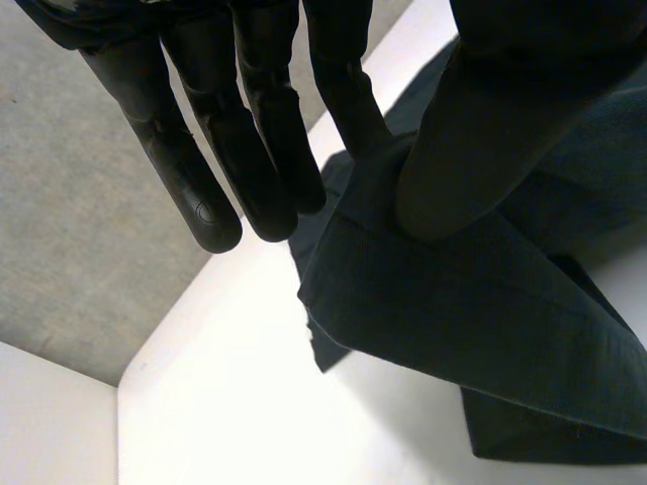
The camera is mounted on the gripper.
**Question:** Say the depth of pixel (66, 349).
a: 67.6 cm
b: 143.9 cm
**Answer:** a: 67.6 cm

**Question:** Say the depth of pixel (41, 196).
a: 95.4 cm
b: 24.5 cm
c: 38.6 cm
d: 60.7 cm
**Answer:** d: 60.7 cm

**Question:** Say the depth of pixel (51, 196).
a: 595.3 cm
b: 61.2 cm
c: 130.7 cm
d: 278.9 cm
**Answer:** b: 61.2 cm

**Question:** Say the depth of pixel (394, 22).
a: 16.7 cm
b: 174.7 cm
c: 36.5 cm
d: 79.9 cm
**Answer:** d: 79.9 cm

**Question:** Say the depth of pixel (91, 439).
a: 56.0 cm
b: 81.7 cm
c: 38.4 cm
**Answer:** a: 56.0 cm

